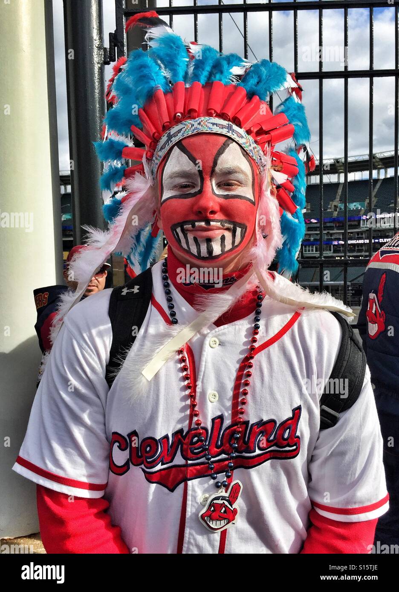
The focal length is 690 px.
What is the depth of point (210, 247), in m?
1.045
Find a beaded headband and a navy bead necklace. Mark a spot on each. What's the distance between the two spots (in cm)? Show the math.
Beaded headband: pixel (207, 127), depth ≈ 108.1 cm
Navy bead necklace: pixel (190, 385), depth ≈ 102.6 cm
Difference across the image ≈ 39.5 cm
Depth difference = 108.1 - 102.6 = 5.5 cm
Total distance = sqrt(difference across the image^2 + depth difference^2) = sqrt(39.5^2 + 5.5^2) = 39.9 cm
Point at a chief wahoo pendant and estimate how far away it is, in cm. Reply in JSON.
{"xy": [221, 509], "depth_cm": 99.8}
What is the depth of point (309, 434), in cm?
102.6
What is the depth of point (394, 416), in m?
1.620
